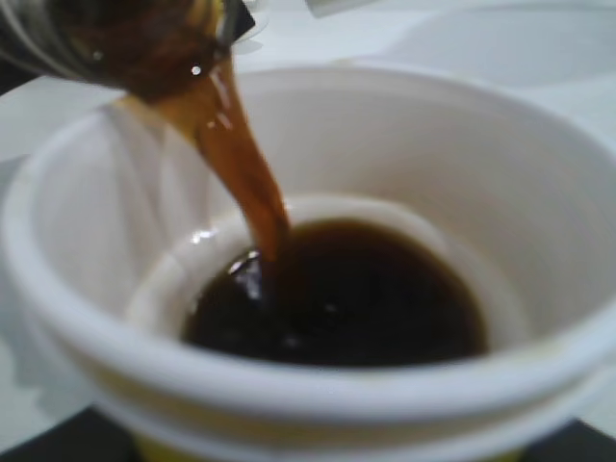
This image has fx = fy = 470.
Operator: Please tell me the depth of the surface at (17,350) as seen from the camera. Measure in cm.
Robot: 15.2 centimetres.
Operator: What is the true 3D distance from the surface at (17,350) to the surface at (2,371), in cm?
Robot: 0.7 centimetres.
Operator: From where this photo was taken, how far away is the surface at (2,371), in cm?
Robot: 14.7 centimetres.
